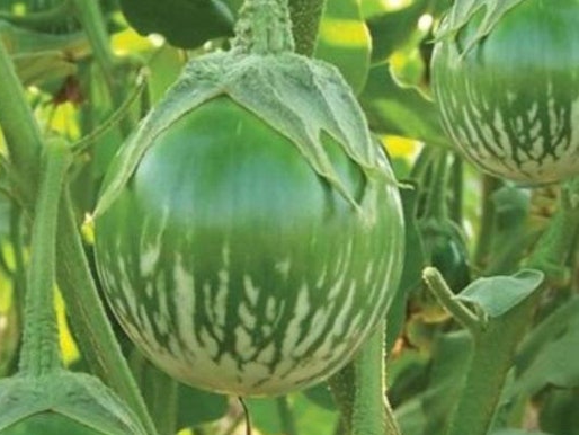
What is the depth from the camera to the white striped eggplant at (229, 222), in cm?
78.4
